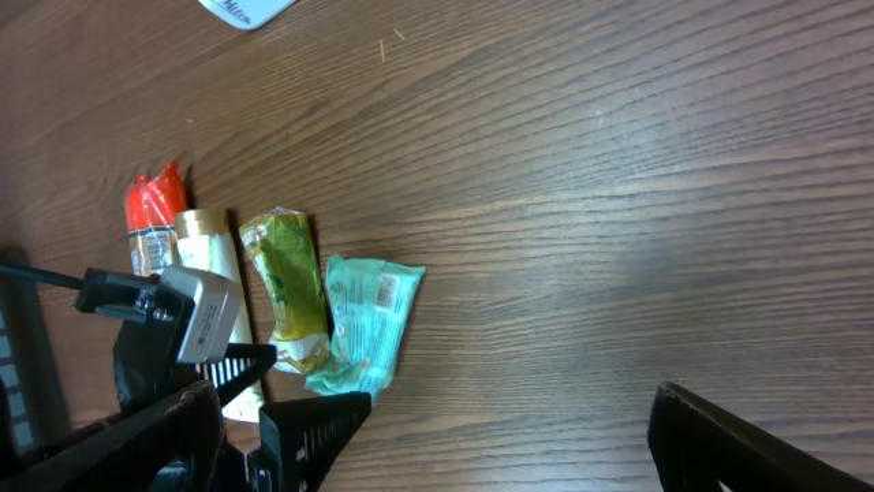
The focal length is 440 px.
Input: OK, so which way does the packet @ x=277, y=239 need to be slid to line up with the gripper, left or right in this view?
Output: right
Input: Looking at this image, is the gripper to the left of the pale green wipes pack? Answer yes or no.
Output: no
